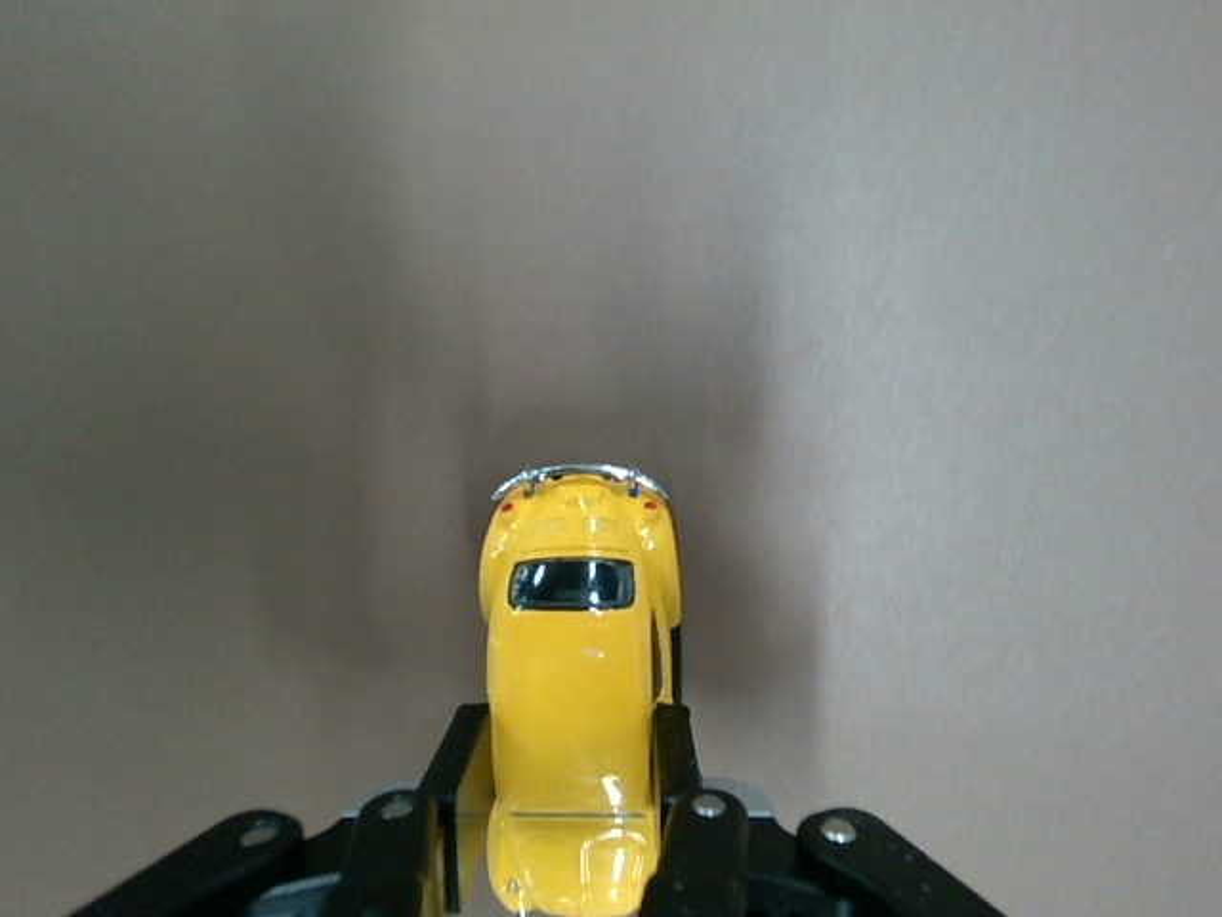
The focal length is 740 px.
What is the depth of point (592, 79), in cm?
16.4
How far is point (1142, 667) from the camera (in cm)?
16.3
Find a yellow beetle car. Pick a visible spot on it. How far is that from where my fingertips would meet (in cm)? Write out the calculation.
Where the fingertips would meet: pixel (570, 746), depth ≈ 16.4 cm
Yellow beetle car: pixel (579, 562), depth ≈ 14.4 cm
Forward = object depth − fingertip depth = 14.4 − 16.4 = -2.0 cm
Right of the fingertips ≈ 0.3 cm
Down from the fingertips ≈ -4.4 cm
Distance = √(forward² + right² + down²) = √((-2.0)² + 0.3² + (-4.4)²) = 4.8 cm
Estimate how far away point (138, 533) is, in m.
0.19
